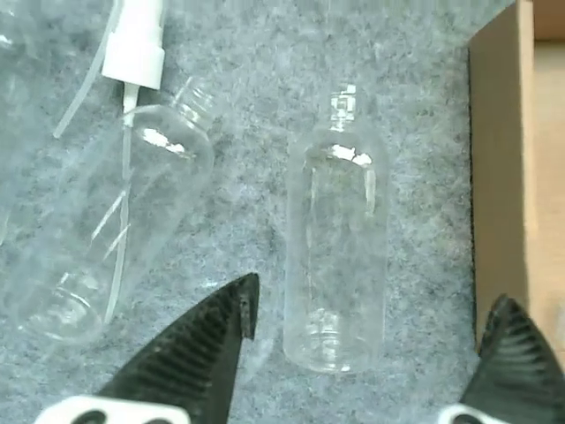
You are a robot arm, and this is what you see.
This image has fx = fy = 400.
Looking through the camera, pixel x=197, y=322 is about 0.099 meters away.
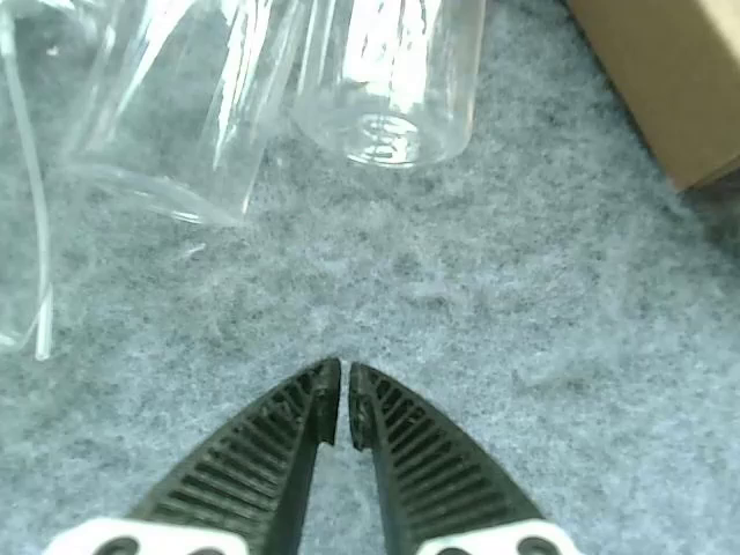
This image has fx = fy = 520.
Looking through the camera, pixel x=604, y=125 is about 0.142 meters away.
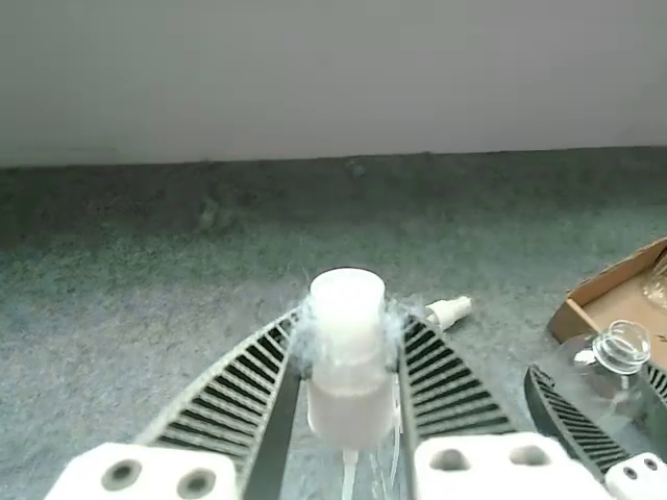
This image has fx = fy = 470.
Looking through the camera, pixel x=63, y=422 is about 0.320 meters away.
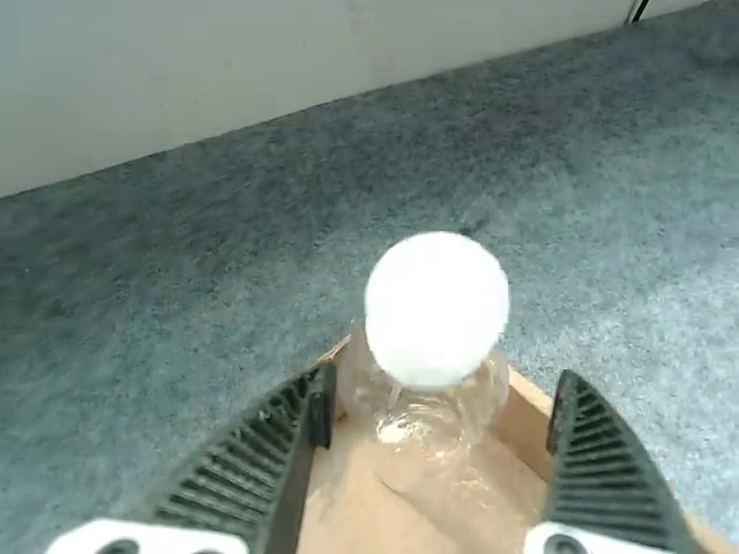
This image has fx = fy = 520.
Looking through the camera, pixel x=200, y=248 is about 0.257 meters away.
